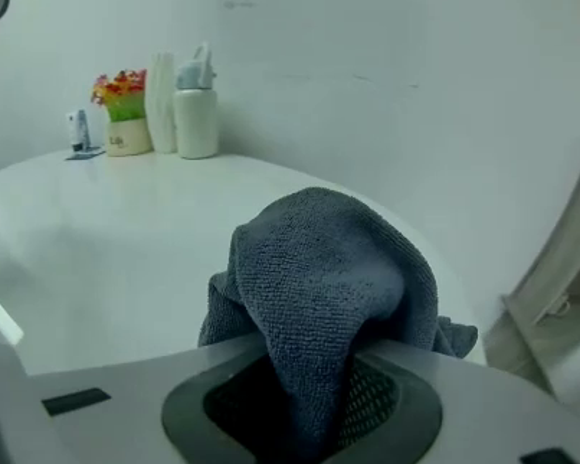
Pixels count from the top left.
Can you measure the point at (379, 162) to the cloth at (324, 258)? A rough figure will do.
42 centimeters
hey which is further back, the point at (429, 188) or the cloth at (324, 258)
the point at (429, 188)
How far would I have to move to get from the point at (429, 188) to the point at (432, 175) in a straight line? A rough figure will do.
3 centimeters
